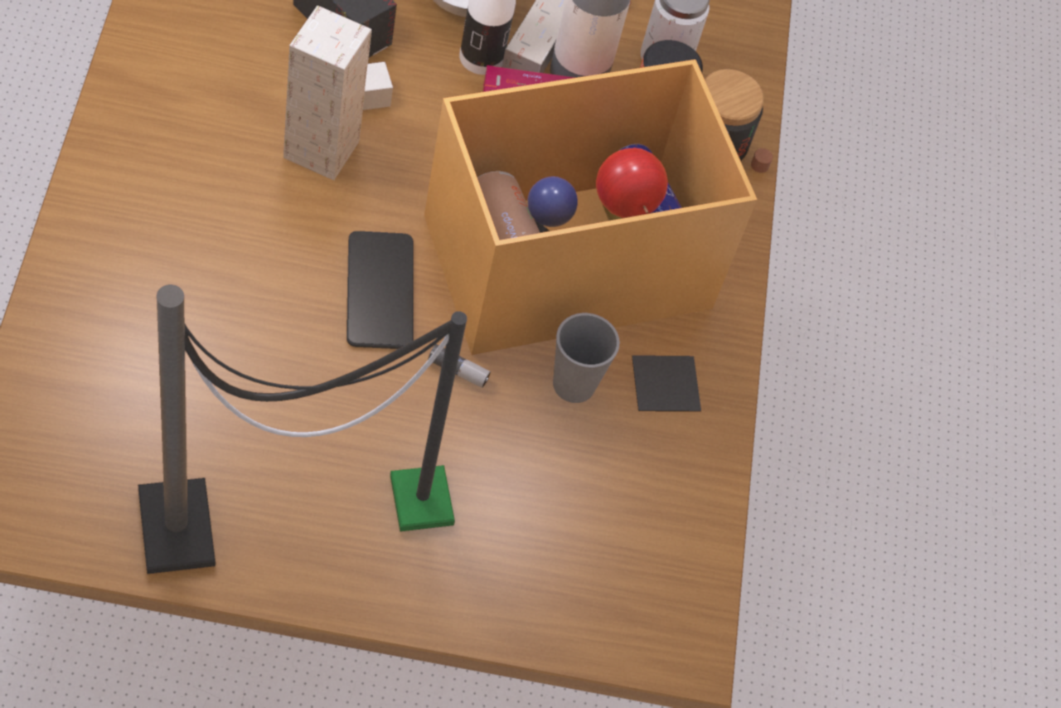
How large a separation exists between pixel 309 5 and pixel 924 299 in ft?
4.210

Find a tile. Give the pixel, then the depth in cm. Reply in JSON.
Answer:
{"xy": [666, 383], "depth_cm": 223.5}

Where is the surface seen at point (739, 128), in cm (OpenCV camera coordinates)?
(25.3, -27.2, 235.0)

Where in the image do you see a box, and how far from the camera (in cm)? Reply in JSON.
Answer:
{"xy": [326, 92], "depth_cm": 219.4}

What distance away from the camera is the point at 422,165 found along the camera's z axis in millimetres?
2353

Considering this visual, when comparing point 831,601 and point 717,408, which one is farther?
point 831,601

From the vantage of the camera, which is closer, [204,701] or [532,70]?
[532,70]

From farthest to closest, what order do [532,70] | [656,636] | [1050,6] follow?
[1050,6], [532,70], [656,636]

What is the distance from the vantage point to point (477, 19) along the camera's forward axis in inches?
92.95

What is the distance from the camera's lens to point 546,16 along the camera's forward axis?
245.9 cm

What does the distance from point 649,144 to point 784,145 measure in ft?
3.586

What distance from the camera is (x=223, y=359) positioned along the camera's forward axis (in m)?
2.171

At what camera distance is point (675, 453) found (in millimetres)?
2191

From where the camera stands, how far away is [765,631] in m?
2.872

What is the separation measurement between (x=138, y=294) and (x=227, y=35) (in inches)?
15.73

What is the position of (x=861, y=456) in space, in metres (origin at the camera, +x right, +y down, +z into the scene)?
(0.521, 0.161, 3.056)

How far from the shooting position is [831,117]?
341.6 centimetres

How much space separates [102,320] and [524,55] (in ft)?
2.060

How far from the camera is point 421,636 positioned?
6.662 feet
